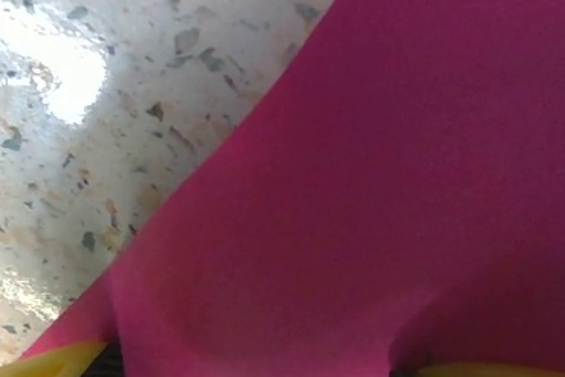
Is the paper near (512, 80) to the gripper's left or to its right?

Confirmed: right.

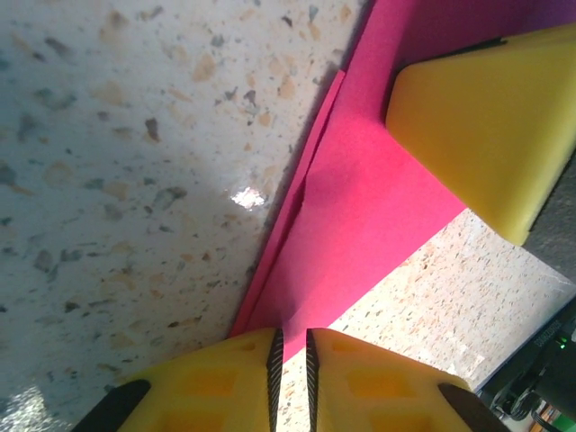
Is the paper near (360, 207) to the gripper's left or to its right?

Confirmed: right.

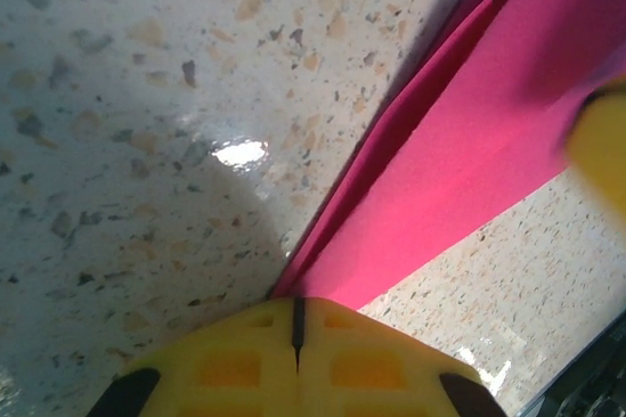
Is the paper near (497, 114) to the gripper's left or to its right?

Confirmed: right.

